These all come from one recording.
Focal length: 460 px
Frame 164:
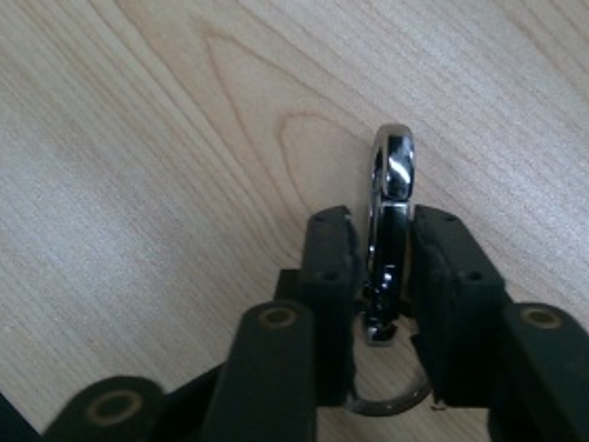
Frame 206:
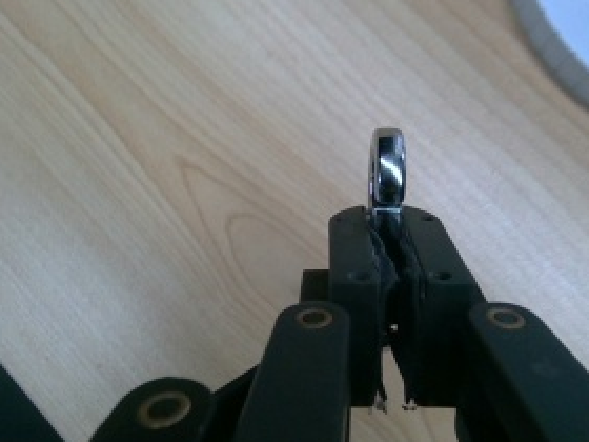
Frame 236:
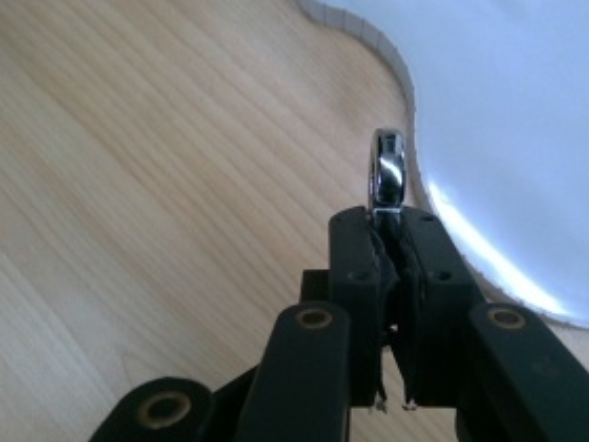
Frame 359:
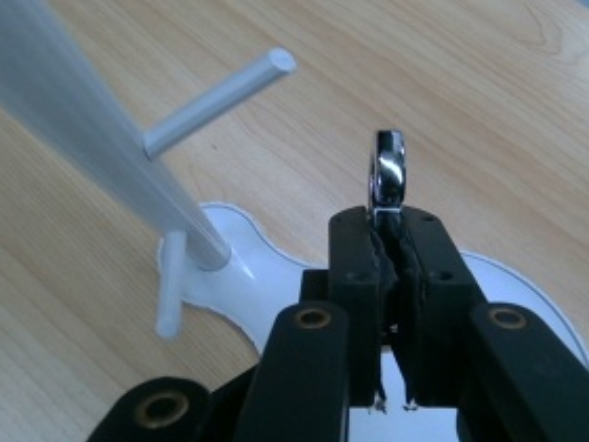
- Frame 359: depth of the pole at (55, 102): 100 mm
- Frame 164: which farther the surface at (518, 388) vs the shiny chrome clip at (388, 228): the shiny chrome clip at (388, 228)
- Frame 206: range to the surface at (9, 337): 183 mm
